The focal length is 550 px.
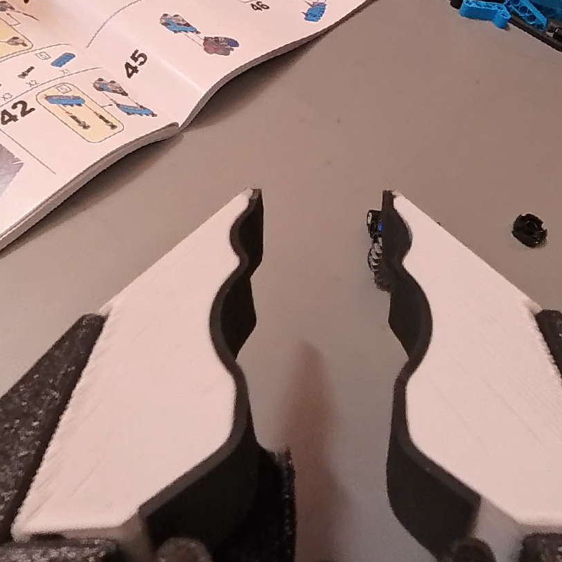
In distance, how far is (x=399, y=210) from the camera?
0.399 feet

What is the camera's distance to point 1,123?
0.21 meters

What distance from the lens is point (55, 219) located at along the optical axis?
8.20 inches

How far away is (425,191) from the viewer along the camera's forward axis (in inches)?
9.88

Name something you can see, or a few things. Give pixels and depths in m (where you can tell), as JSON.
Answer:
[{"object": "grey table", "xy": [386, 104], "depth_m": 0.278}, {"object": "black ring", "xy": [529, 228]}, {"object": "small black assembly", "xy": [375, 244]}]

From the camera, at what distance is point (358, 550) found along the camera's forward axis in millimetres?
170

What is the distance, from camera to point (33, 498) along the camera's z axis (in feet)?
0.23

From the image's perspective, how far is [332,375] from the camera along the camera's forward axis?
197mm

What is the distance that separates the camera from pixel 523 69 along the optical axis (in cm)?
32.0
